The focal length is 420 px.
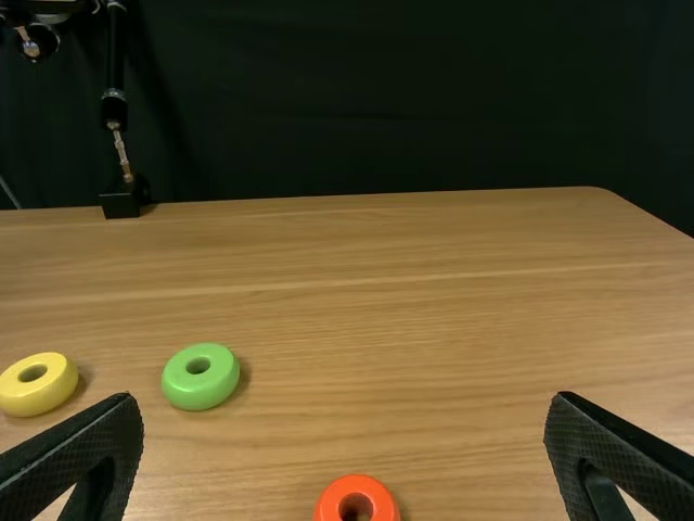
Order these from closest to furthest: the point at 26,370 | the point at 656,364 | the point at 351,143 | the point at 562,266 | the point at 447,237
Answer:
the point at 26,370
the point at 656,364
the point at 562,266
the point at 447,237
the point at 351,143

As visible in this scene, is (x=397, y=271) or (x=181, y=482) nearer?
(x=181, y=482)

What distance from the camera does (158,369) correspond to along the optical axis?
32.1 cm

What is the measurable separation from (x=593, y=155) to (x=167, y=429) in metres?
0.734

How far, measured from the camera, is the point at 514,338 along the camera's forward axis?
1.140 ft

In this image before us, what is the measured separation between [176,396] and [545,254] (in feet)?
1.311

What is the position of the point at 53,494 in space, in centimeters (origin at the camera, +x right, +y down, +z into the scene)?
(-4.7, 3.8, 6.9)

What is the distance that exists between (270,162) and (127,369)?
0.445 metres

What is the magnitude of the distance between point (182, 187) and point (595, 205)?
63.4 cm

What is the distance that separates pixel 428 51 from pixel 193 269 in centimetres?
45.9

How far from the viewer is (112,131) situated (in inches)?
21.84

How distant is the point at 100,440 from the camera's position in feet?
0.263

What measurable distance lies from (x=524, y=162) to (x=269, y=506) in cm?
65.2

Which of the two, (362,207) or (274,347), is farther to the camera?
(362,207)

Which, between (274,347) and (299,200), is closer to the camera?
(274,347)

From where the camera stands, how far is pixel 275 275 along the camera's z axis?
435 millimetres

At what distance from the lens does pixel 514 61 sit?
0.621 metres

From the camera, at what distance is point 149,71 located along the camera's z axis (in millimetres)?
622

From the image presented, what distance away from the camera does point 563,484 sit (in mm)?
87

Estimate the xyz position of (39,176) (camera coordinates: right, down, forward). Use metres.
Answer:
(-0.488, -0.140, 0.676)

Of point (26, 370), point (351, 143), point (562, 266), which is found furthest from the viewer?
point (351, 143)

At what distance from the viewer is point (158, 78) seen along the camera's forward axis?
2.059ft

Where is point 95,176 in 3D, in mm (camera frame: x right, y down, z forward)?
(-398, -141, 681)
